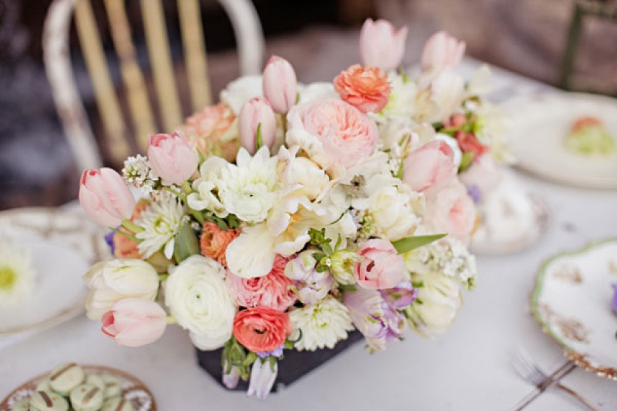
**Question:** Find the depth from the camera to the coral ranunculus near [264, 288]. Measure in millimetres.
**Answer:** It's about 704 millimetres away.

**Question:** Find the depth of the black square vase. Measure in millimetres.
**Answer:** It's about 787 millimetres away.

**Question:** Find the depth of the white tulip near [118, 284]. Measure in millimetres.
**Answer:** It's about 694 millimetres away.

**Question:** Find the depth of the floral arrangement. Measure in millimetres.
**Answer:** It's about 700 millimetres away.

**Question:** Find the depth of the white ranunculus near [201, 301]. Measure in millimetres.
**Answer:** It's about 704 millimetres away.

